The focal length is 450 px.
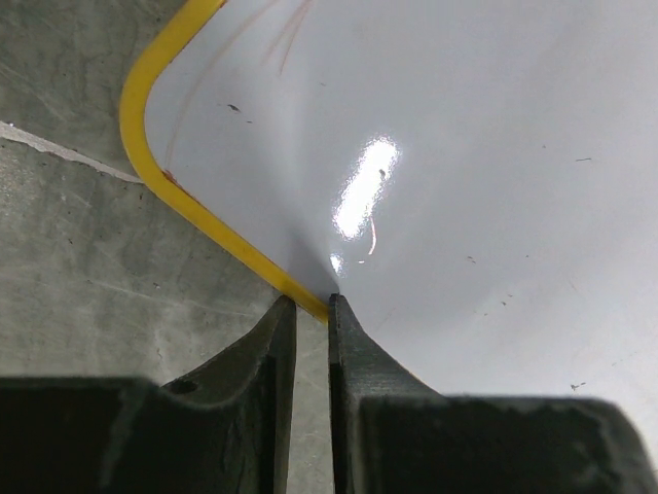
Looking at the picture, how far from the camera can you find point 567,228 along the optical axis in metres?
0.16

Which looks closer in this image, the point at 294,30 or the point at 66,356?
the point at 294,30

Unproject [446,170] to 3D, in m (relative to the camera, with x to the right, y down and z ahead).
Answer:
(0.036, -0.024, 0.137)

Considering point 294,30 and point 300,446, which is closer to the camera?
point 294,30

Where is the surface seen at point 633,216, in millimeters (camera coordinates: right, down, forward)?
(113, -11, 163)

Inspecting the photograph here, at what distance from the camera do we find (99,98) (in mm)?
110

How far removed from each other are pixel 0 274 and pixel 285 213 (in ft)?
0.27

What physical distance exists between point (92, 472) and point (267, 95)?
0.10m

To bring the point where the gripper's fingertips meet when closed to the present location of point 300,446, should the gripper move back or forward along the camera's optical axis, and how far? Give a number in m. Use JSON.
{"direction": "forward", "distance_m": 0.038}

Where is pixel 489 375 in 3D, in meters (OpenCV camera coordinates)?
(0.069, 0.055, 0.188)

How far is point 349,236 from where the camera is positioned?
0.14 meters

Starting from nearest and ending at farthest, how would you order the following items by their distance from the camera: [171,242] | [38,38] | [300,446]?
[38,38] → [171,242] → [300,446]

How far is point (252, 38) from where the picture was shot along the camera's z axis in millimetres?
108

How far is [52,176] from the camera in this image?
0.12 meters

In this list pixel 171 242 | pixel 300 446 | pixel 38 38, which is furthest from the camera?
pixel 300 446

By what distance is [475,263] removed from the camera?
0.515 feet

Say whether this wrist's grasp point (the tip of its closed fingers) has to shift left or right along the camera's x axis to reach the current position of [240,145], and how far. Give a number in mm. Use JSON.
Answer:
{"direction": "left", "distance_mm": 19}

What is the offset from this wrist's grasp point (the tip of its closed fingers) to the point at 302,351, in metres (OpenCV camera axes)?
(-0.004, 0.020, 0.014)

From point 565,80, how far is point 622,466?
12.9 cm

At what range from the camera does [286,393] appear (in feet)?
0.35

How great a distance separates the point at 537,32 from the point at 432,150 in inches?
1.64

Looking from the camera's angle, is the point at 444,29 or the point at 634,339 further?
the point at 634,339

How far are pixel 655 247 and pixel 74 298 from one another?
211 mm

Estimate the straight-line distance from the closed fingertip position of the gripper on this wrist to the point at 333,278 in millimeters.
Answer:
11

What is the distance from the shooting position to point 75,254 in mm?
128

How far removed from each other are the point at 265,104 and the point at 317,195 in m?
0.03

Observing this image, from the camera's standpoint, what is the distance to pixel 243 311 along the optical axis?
14.9 cm
